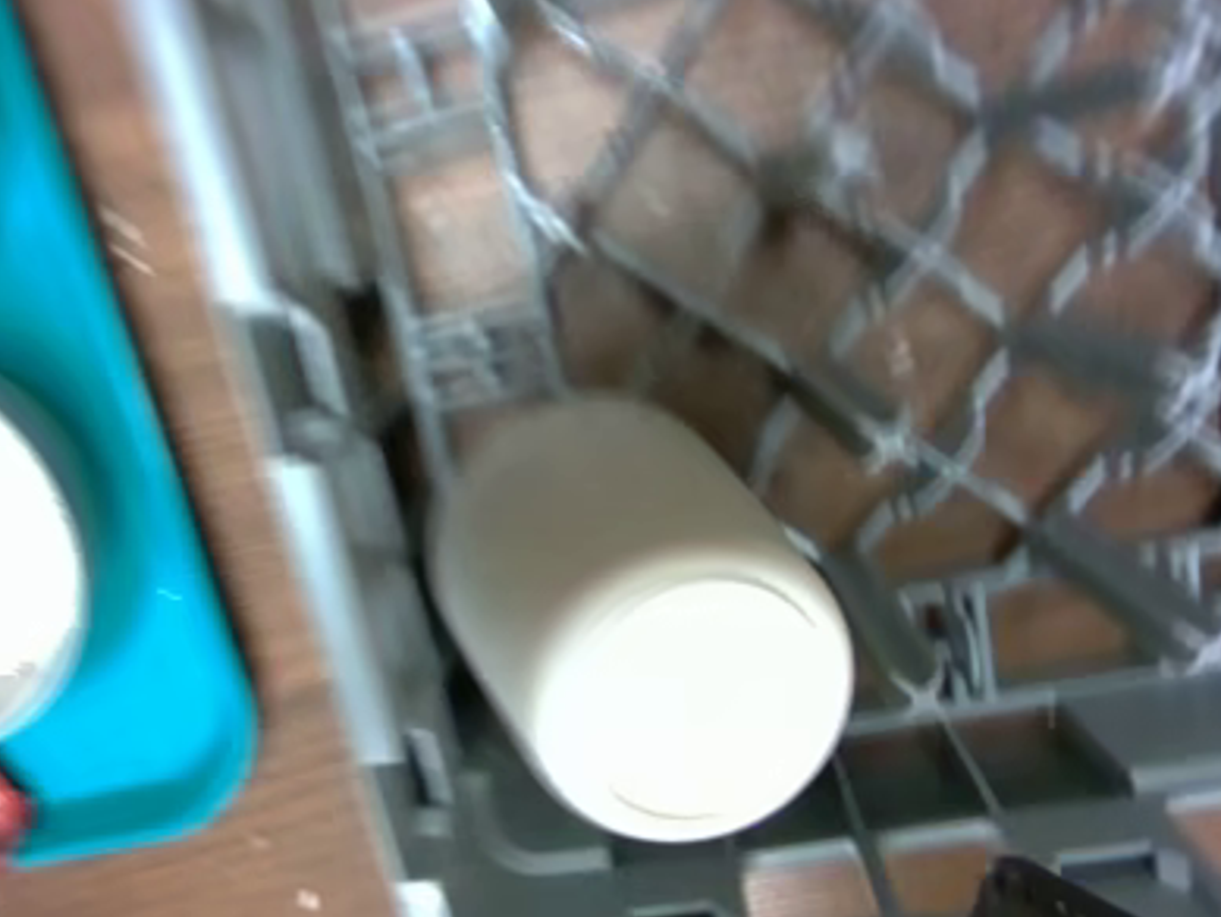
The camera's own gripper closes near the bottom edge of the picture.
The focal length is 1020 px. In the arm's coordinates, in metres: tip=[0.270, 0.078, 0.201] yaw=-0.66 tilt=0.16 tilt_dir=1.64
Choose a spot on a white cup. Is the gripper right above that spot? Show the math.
White cup: at (641, 617)
Going straight down, the gripper lands at: (528, 594)
Offset right in the image ≈ 0.019 m
Offset up in the image ≈ 0.002 m
Image right, in the arm's axes = (cos(yaw), sin(yaw)) = (cos(-0.66), sin(-0.66)) = (0.790, -0.613)
Image up, in the arm's axes = (-sin(yaw), cos(yaw)) = (0.613, 0.790)
Move = offset right × image right + offset up × image up = 0.019 × (0.790, -0.613) + 0.002 × (0.613, 0.790) = (0.016, -0.010) m
New position = tip + move = (0.270, 0.078) + (0.016, -0.010) = (0.286, 0.068) m
Distance to move = √(0.016² + (-0.010)²) = 0.019 m
Lined up (within 0.02 m)? 0.019 < 0.02, so yes
